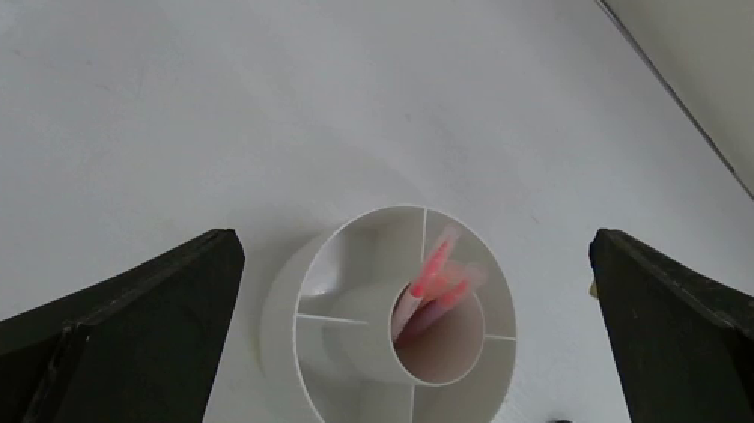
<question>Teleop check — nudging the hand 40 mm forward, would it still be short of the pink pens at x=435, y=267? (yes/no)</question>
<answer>Yes.</answer>
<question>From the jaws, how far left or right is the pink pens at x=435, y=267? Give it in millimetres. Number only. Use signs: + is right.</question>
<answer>4</answer>
